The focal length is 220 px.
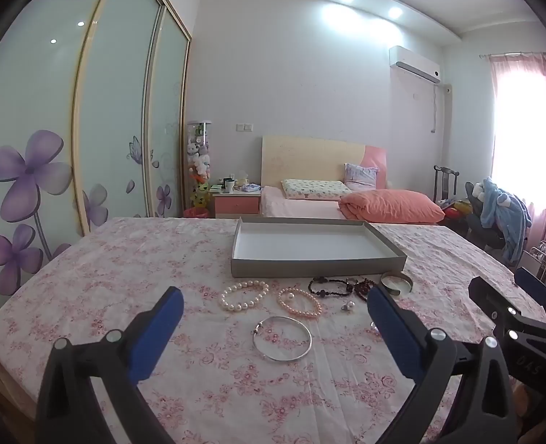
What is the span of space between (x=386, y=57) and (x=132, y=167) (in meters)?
3.09

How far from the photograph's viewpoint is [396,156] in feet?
8.16

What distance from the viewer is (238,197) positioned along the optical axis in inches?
84.26

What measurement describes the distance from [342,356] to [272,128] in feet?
7.80

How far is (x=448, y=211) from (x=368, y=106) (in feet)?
5.05

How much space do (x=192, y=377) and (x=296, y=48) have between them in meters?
2.81

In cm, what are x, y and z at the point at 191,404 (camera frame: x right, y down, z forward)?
(-7.6, 16.8, 14.4)

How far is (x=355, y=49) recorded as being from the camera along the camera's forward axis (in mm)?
1986

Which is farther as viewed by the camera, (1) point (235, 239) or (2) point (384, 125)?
(2) point (384, 125)

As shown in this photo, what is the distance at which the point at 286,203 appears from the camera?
187.5 centimetres

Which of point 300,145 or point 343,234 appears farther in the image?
point 300,145

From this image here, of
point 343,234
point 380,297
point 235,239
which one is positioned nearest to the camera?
point 380,297

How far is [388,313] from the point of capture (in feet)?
0.27

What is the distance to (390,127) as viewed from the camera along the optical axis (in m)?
2.36

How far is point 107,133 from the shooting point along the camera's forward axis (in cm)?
92.5

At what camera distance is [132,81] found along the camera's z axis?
3.418 ft

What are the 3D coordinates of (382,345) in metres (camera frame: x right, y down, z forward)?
(0.135, 0.152, 0.219)

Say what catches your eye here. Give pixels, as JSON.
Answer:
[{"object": "pink pearl bracelet", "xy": [299, 301]}, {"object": "thin silver bangle", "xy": [283, 338]}, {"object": "white pearl bracelet", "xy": [243, 296]}]
